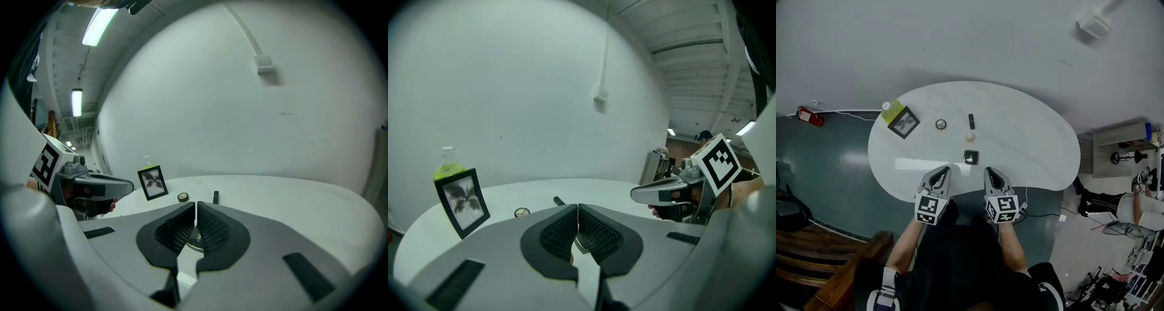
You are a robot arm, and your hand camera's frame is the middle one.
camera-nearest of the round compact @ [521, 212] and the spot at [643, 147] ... round compact @ [521, 212]
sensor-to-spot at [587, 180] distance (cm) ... 65.6
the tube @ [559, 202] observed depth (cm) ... 35.8
